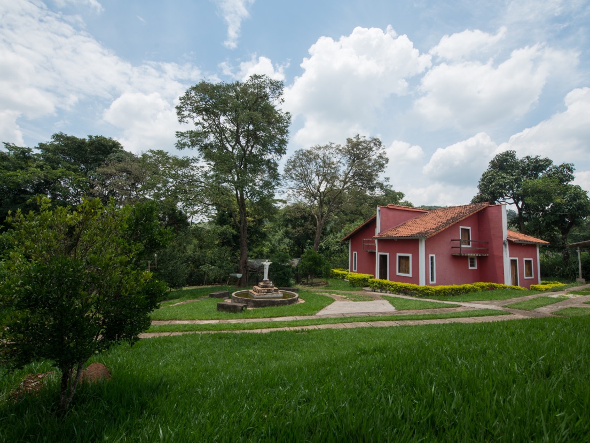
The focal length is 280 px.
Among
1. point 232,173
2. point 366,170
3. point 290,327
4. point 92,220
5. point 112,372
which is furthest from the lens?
point 366,170

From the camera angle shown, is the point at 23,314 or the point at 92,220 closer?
the point at 23,314

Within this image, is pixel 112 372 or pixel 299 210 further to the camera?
pixel 299 210

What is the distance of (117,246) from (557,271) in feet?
114

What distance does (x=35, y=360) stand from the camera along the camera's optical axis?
2.66 m

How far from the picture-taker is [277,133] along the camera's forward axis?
20302 millimetres

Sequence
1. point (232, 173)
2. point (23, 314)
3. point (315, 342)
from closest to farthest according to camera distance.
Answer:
point (23, 314)
point (315, 342)
point (232, 173)

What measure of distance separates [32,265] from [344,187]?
2817cm

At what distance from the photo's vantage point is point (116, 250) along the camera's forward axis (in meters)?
3.31

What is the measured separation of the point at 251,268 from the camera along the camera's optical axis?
2646cm

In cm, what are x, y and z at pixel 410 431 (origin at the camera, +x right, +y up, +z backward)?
(77, -139, -186)

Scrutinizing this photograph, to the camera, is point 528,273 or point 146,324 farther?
point 528,273

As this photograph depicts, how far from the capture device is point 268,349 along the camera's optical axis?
5656mm

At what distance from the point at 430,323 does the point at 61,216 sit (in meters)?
8.84

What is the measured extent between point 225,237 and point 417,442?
25552mm

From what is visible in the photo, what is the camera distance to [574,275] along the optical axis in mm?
23929

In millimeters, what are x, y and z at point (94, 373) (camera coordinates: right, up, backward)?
(-2467, -1878, -3612)

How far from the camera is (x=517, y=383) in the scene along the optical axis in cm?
243

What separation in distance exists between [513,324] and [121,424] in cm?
682

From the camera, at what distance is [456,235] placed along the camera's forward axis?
18.0 metres

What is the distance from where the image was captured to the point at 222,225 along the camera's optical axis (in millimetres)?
26335

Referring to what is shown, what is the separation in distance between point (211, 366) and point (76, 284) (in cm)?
237

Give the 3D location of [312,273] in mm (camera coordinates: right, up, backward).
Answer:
(1371, -4082, -22229)
